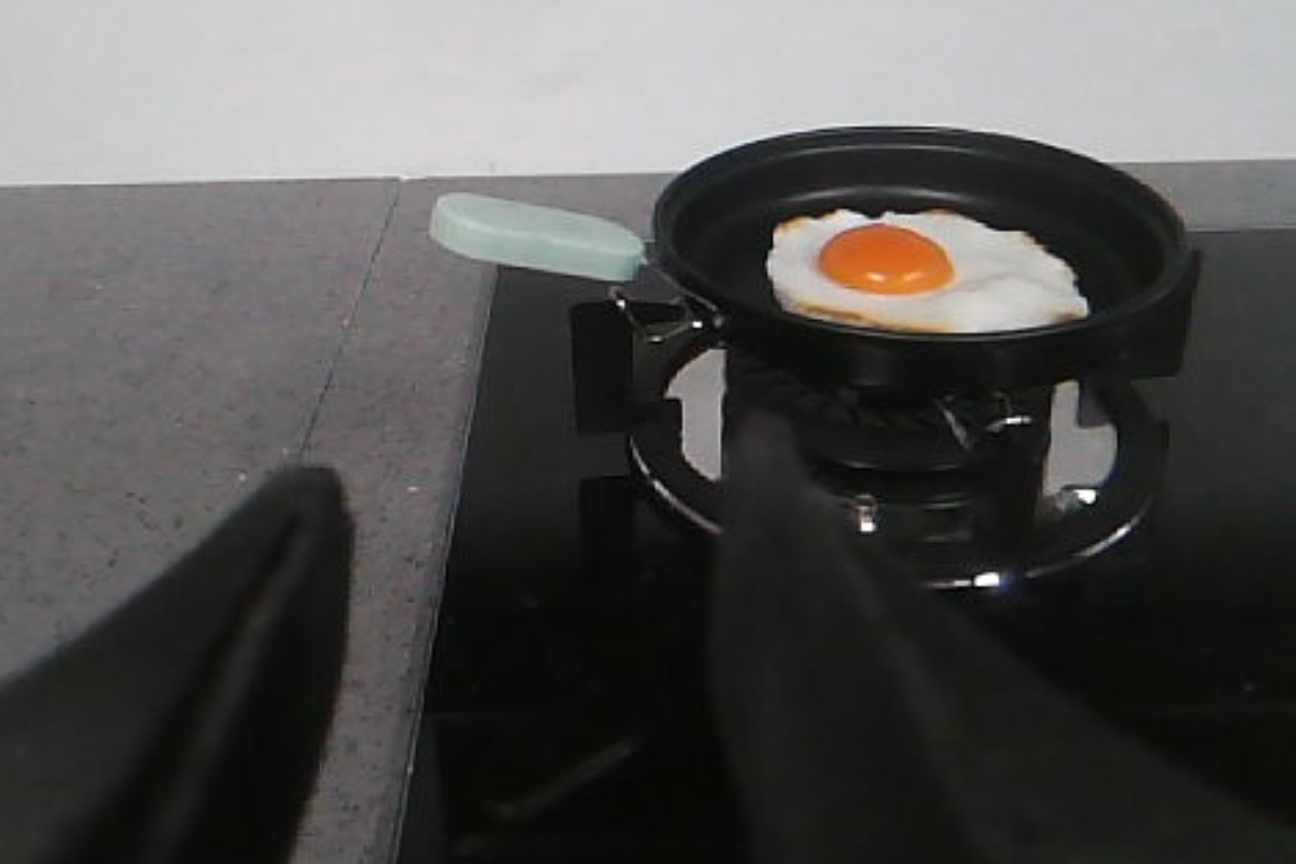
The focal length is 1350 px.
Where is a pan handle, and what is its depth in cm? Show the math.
Location: (499, 232)
Edges: (433, 219), (645, 257)
Size in the image = √((645 − 433)² + (257 − 219)²) = 215 px
Real size ≈ 6.4 cm
Depth = focal length × real size / size in the image = 1350 × 6.4 / 215 = 40.2 cm
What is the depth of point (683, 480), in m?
0.442
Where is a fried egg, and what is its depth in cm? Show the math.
Location: (934, 273)
Edges: (766, 268), (1074, 276)
Size in the image = √((1074 − 766)² + (276 − 268)²) = 308 px
Real size ≈ 9.7 cm
Depth = focal length × real size / size in the image = 1350 × 9.7 / 308 = 42.5 cm
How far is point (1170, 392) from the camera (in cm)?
50.6
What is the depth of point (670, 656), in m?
0.382
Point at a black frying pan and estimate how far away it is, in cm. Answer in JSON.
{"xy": [1093, 213], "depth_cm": 47.1}
